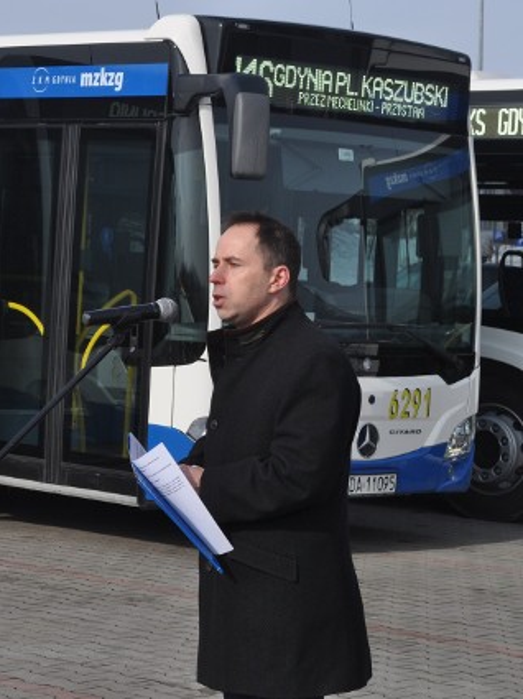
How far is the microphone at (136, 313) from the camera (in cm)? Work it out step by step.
Edges: (82, 315), (177, 309)
Physical size parallel to the image plane ≈ 25.4 cm
Size in the image = √((177 − 82)² + (315 − 309)²) = 95 px
Focal length ≈ 2640 px
Depth = focal length × physical size / size in the image = 2640 × 25.4 / 95 = 705.9 cm
